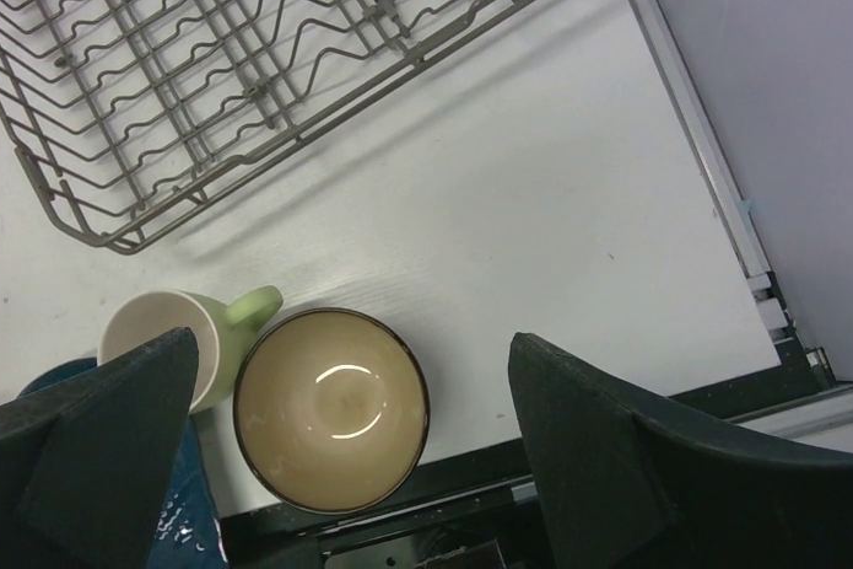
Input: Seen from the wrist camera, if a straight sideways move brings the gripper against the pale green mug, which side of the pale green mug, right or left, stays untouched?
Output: Left.
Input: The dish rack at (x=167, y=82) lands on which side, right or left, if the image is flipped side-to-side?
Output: Right.
